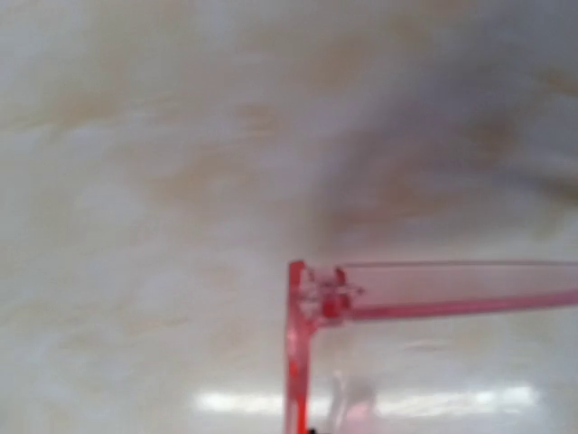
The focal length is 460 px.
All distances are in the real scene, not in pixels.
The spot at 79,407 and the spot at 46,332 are 1.5 inches apart.
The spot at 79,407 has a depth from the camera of 7.2 inches.
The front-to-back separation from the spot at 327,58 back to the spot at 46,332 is 2.5 inches.
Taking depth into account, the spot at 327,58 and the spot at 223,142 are 1.5 inches apart.
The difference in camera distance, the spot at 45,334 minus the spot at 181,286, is 1.2 inches.
